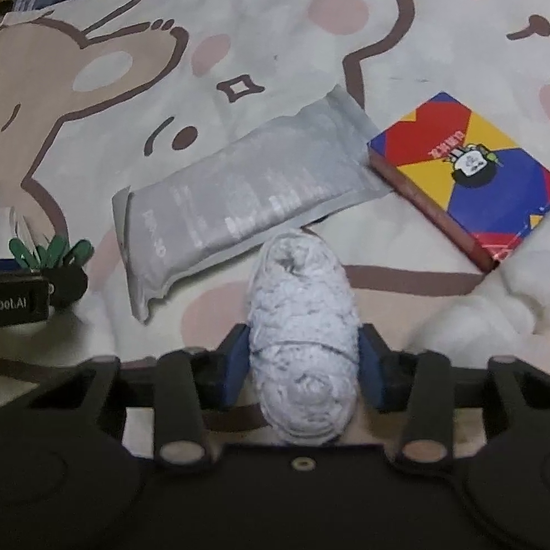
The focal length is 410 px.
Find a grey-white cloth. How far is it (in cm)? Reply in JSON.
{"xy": [302, 308], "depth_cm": 12.8}
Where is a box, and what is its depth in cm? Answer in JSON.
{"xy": [444, 157], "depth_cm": 19.4}
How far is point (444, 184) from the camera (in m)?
0.187
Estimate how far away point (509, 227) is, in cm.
17.1
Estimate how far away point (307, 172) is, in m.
0.210
